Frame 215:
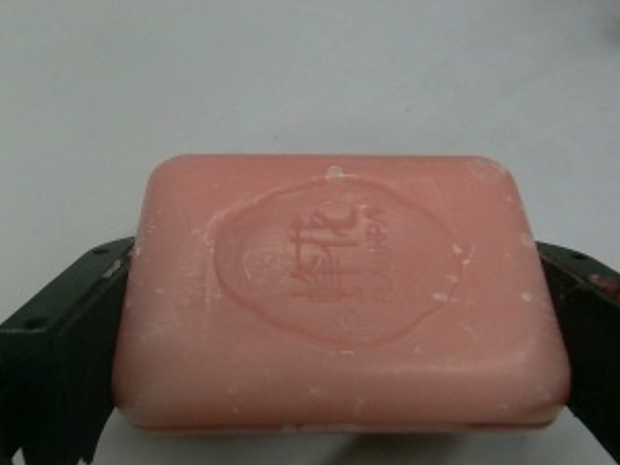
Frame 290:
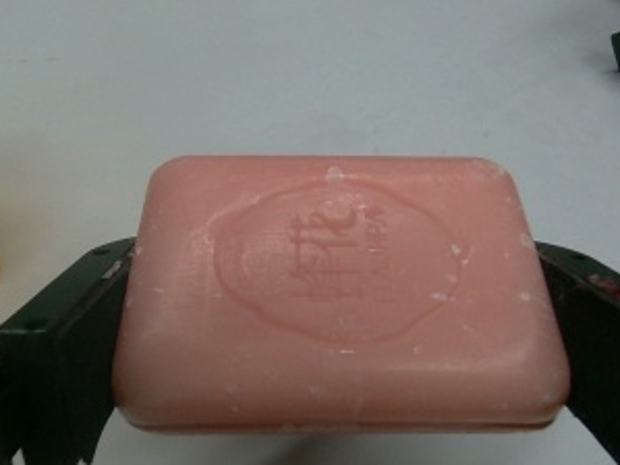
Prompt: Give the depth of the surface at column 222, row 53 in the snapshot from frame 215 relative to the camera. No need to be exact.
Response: ~15 centimetres

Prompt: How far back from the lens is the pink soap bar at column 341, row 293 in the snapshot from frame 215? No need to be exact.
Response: ~7 centimetres

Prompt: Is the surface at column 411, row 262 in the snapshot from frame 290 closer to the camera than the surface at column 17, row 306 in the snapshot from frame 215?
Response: Yes

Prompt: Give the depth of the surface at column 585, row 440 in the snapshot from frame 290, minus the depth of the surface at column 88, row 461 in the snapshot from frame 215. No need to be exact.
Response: 7 centimetres

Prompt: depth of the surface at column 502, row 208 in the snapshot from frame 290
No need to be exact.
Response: ~9 centimetres

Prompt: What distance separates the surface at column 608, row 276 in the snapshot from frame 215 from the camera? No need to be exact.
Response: ~8 centimetres

